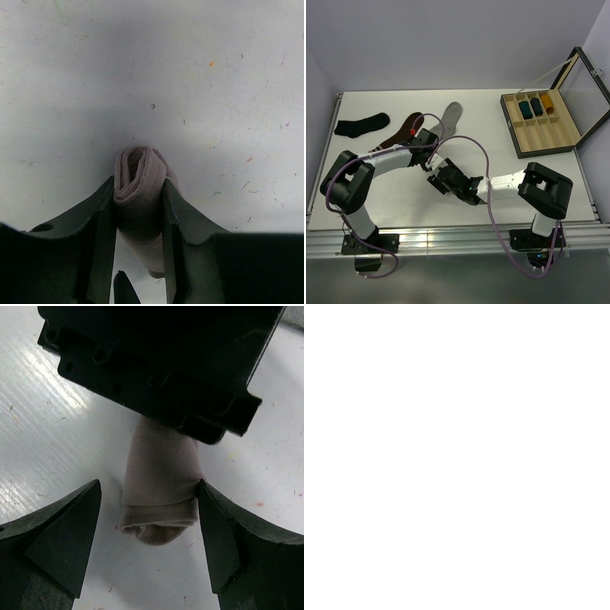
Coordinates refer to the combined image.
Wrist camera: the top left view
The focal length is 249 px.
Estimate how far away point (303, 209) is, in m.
0.283
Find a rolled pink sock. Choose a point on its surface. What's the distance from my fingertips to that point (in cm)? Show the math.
Where the fingertips would meet: at (141, 183), depth ≈ 14.9 cm
Rolled pink sock: at (139, 166), depth ≈ 13.4 cm
Ahead = object depth - fingertip depth = 13.4 - 14.9 = -1.5 cm
Right of the fingertips ≈ -0.1 cm
Down from the fingertips ≈ -1.1 cm
Distance = √(ahead² + right² + down²) = √((-1.5)² + (-0.1)² + (-1.1)²) = 1.9 cm
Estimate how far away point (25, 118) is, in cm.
12.3
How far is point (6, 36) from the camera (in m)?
0.105
